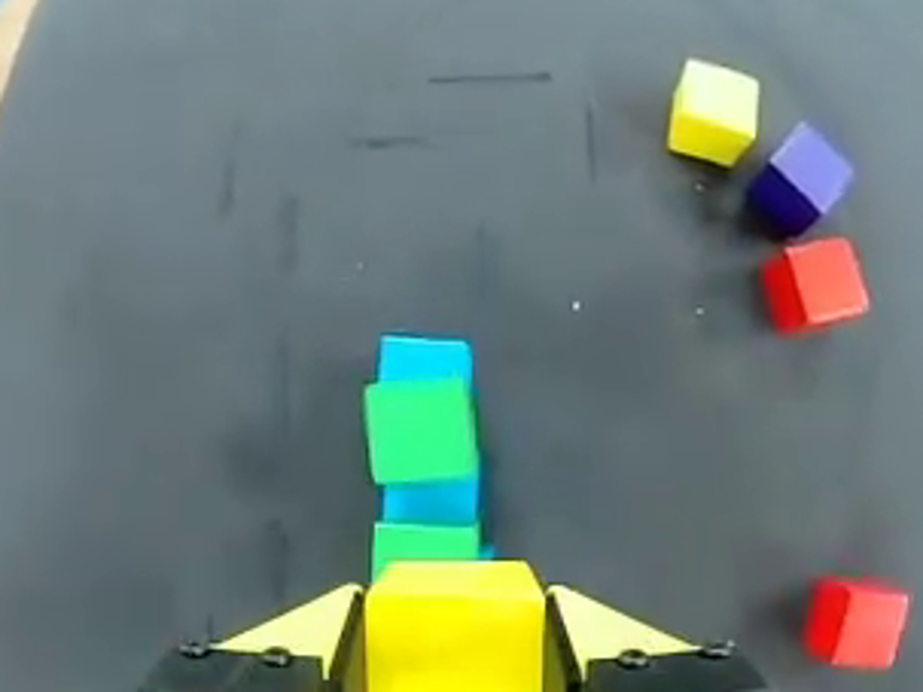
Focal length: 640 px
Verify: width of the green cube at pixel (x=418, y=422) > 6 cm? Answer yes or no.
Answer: no
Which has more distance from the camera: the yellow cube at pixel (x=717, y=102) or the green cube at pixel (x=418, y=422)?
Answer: the yellow cube
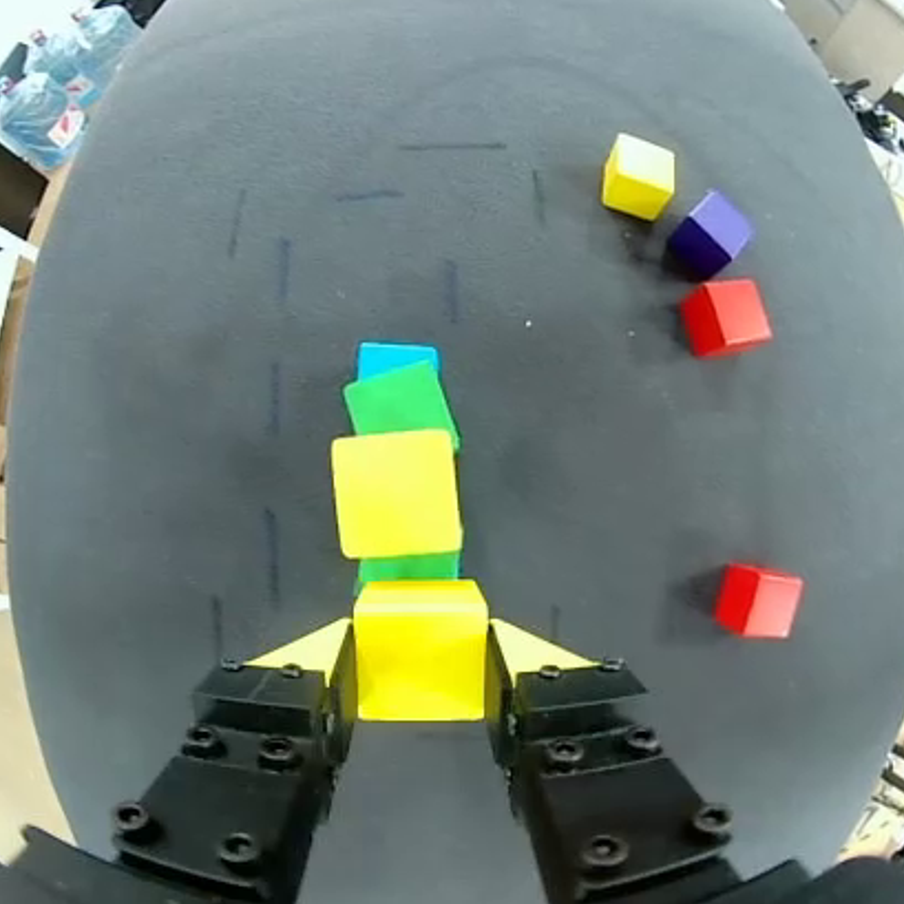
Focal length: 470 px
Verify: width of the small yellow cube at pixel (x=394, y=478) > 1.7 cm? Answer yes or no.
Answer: yes
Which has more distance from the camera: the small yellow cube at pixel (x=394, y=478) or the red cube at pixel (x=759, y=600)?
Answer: the red cube
